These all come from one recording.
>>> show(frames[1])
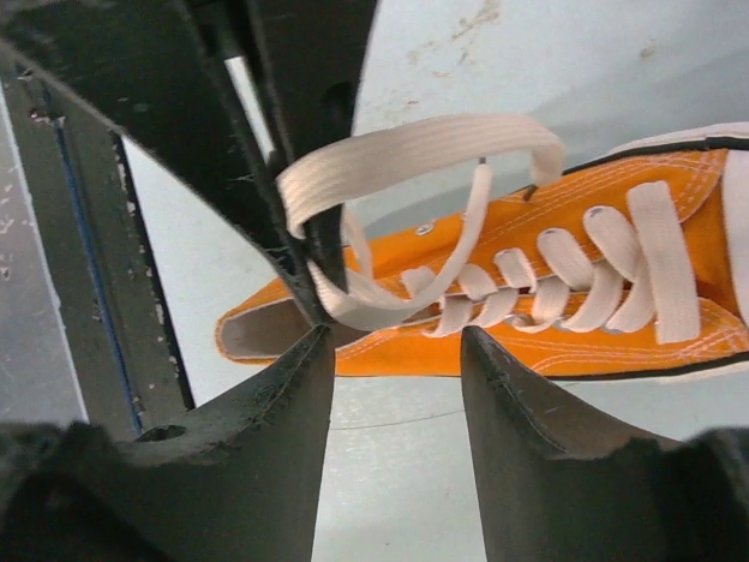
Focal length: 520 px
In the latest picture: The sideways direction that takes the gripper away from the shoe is left.
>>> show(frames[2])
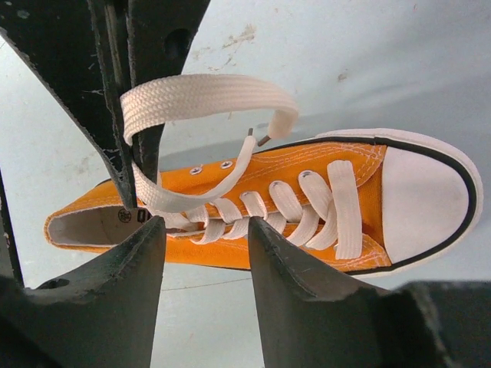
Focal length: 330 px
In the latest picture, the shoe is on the right.
